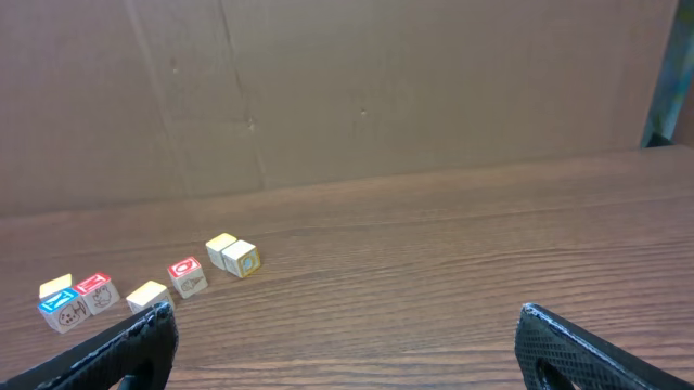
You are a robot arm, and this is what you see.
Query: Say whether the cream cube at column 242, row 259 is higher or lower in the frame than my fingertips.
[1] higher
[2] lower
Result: [1]
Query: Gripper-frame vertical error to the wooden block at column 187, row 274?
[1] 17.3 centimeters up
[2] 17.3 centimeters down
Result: [2]
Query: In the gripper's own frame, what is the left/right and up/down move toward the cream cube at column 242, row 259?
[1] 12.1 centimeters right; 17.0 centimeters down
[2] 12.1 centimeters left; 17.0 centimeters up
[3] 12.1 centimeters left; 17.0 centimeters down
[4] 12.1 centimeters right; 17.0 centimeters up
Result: [3]
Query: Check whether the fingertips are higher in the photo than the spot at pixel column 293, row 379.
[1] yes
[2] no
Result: [1]
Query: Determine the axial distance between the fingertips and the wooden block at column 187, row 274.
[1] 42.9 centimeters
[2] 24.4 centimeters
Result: [2]
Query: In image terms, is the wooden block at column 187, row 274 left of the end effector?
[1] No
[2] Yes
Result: [2]
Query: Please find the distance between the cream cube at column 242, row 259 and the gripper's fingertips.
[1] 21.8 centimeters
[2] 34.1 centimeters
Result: [2]
